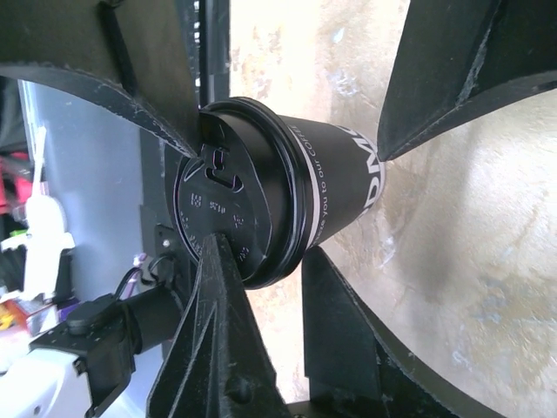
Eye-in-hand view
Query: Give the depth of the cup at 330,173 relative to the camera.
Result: 15.2 cm
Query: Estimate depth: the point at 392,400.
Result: 12.8 cm
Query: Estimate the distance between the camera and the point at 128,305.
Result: 35.9 cm
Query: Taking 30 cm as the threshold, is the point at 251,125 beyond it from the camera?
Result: no
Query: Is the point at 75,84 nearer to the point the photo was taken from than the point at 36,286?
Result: yes
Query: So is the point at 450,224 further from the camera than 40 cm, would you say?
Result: no
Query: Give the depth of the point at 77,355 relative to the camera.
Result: 28.6 cm
